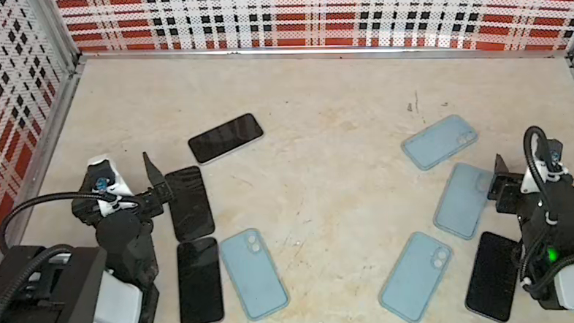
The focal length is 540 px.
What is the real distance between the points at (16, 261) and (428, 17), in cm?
97.7
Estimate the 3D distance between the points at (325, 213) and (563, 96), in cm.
59.7
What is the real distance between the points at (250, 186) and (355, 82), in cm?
35.5
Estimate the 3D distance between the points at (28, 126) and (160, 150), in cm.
29.0
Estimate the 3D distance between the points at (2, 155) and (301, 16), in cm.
67.6
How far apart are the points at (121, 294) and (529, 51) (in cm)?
103.4
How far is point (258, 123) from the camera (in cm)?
110.9
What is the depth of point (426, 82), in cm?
120.2
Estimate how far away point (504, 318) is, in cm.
85.3
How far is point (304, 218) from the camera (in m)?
0.976
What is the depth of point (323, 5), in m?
1.205
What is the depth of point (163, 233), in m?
0.940
